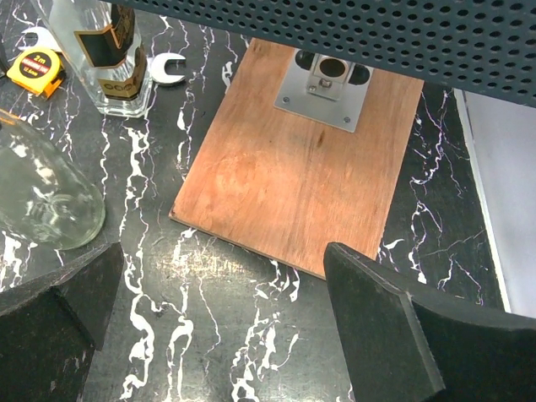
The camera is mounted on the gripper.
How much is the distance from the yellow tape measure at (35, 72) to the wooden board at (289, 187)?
33.6 centimetres
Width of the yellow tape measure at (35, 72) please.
5.9 centimetres
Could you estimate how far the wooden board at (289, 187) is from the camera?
40.5 centimetres
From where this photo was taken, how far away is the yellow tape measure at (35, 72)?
44.2 centimetres
